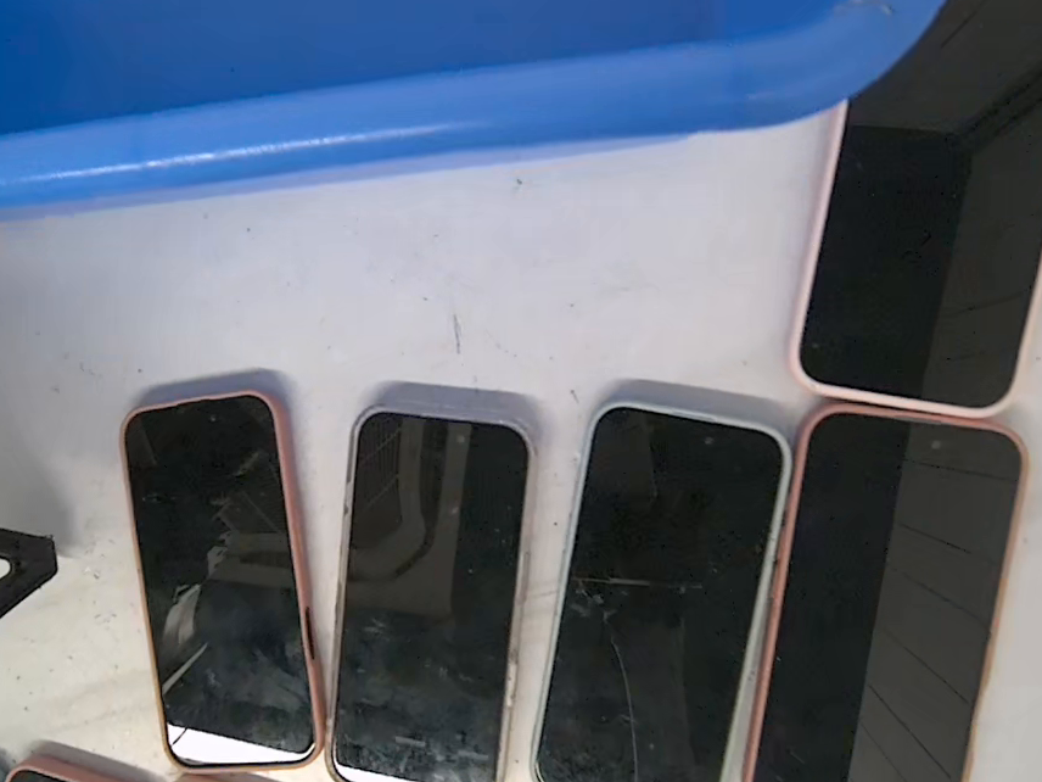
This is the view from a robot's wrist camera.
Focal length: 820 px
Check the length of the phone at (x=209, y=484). around 14.6 cm
